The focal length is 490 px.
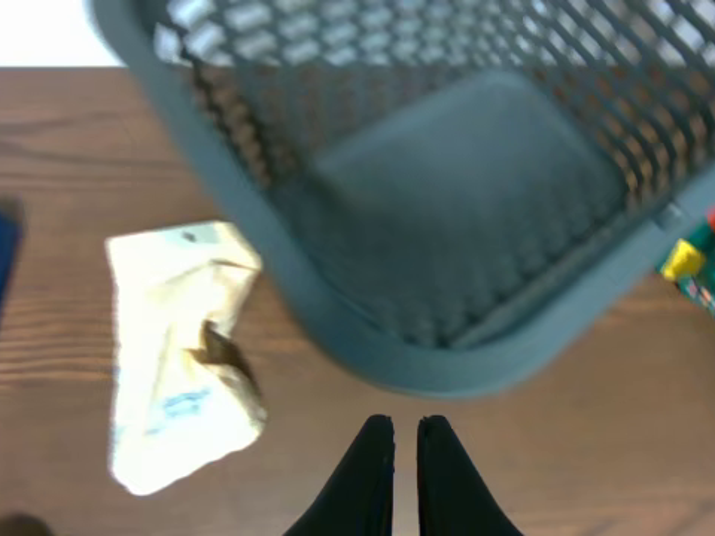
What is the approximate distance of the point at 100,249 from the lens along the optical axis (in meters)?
0.490

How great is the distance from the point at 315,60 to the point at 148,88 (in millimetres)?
216

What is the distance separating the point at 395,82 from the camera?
48.8 cm

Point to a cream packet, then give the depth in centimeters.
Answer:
(182, 350), 40.4 centimeters

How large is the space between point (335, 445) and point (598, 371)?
267 millimetres

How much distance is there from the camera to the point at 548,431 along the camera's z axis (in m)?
0.440

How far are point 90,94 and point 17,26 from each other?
0.271 feet

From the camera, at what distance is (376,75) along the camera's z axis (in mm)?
467

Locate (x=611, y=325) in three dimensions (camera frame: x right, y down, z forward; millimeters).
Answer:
(266, 60, 481)

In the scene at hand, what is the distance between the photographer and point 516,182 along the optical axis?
0.508m

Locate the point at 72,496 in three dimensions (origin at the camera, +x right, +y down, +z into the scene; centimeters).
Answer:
(-22.8, 18.4, 41.0)

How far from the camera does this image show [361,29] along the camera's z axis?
41.1 cm

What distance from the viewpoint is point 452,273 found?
1.526 feet

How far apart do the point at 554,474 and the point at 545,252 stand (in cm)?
21.2

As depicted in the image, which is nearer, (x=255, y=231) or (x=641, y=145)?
(x=255, y=231)

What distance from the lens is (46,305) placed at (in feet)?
1.535

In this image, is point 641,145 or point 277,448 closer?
point 277,448

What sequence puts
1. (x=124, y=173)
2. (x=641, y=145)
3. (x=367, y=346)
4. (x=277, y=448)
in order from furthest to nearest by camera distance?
(x=124, y=173) > (x=641, y=145) > (x=277, y=448) > (x=367, y=346)
